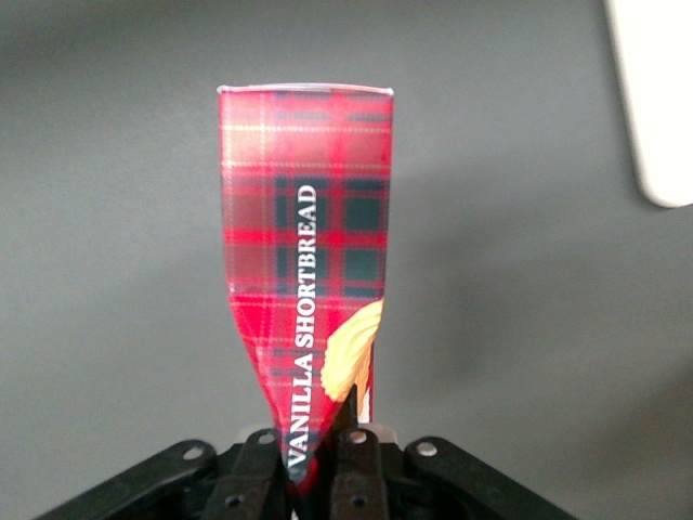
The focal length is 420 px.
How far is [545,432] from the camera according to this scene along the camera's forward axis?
0.456 meters

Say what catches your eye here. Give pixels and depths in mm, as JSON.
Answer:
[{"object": "box", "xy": [308, 281], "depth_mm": 98}]

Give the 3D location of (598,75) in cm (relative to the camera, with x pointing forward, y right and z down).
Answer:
(37.9, 22.6, -17.3)

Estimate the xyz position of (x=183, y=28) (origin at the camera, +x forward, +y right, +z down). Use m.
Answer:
(0.375, -0.149, -0.213)

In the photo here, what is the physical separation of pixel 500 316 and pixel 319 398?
365mm

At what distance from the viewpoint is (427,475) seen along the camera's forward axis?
0.100 metres

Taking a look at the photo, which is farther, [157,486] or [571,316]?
[571,316]

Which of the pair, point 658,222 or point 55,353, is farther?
point 55,353

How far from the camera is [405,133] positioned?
1.284 ft

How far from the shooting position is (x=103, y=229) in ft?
1.356

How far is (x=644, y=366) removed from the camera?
439 millimetres

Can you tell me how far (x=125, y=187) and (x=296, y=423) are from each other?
383 mm

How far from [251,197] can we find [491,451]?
0.463m

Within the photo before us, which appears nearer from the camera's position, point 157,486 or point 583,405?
point 157,486

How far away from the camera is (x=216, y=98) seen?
1.268 feet

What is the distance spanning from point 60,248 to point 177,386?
0.183m

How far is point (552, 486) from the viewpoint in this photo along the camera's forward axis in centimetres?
47.0

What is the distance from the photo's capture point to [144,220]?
41.1cm
